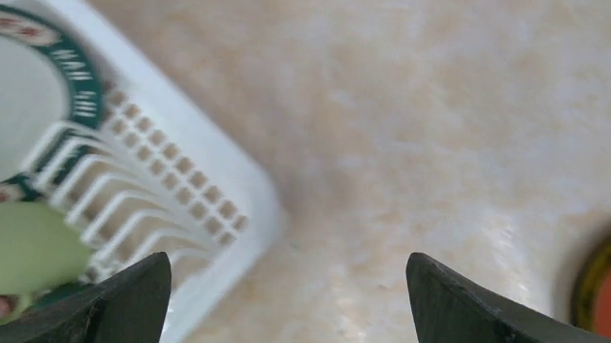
If the light green mug near (4, 248) were shoved to the right across the picture, would it head toward the middle or the edge? Answer: The middle.
If a grasp were aimed at the exact centre of this view, on which side of the gripper would the light green mug near (4, 248) be, right or left? Answer: Left.
